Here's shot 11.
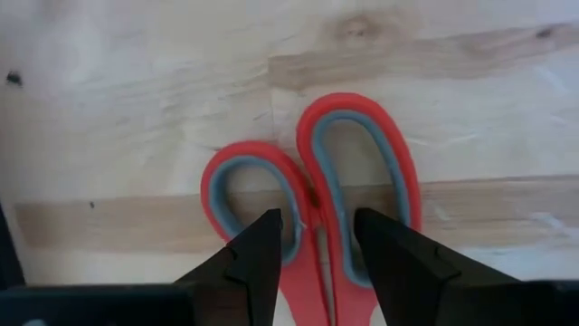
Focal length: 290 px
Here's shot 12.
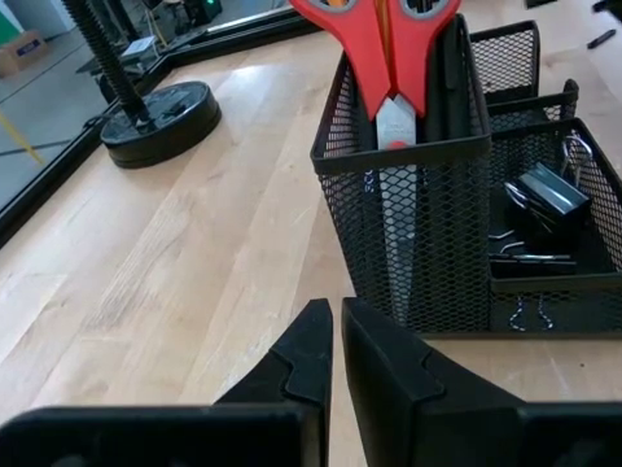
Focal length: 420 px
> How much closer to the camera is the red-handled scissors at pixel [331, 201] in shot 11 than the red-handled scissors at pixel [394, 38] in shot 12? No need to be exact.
8 centimeters
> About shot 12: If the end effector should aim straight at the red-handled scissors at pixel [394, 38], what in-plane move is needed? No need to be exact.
3 centimeters right, 7 centimeters up
